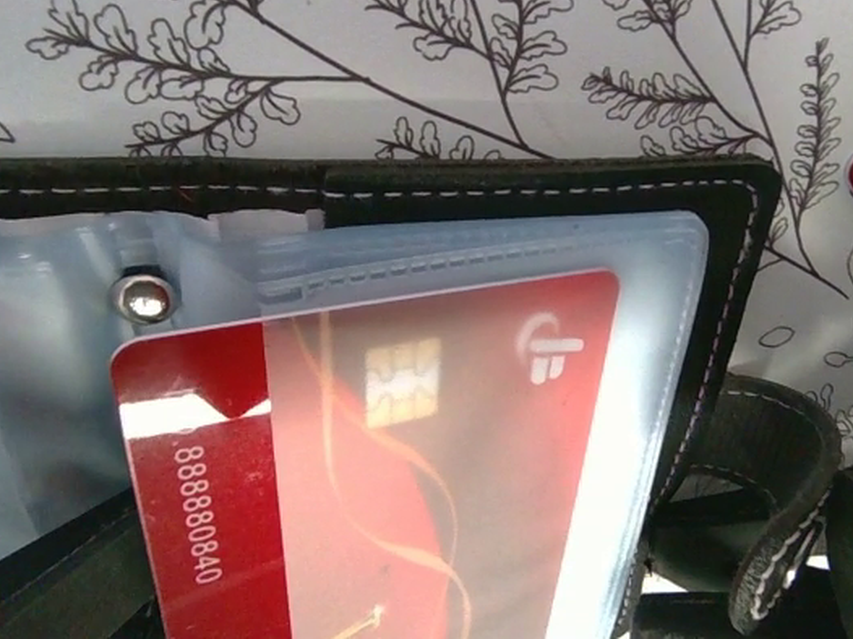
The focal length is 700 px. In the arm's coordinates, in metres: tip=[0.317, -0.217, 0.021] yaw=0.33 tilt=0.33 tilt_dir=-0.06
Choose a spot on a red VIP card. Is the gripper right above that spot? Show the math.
Red VIP card: pixel (355, 437)
Going straight down, the gripper lands at: (526, 499)
Offset right in the image ≈ -0.021 m
Offset up in the image ≈ 0.020 m
Image right, in the arm's axes = (cos(yaw), sin(yaw)) = (cos(0.33), sin(0.33)) = (0.946, 0.324)
Image up, in the arm's axes = (-sin(yaw), cos(yaw)) = (-0.324, 0.946)
Move = offset right × image right + offset up × image up = -0.021 × (0.946, 0.324) + 0.020 × (-0.324, 0.946) = (-0.026, 0.012) m
Target = tip + move = (0.317, -0.217) + (-0.026, 0.012) = (0.291, -0.205) m
Length of the move = √((-0.026)² + 0.012²) = 0.029 m
Lined up (within 0.02 m)? 0.029 ≥ 0.02, so no
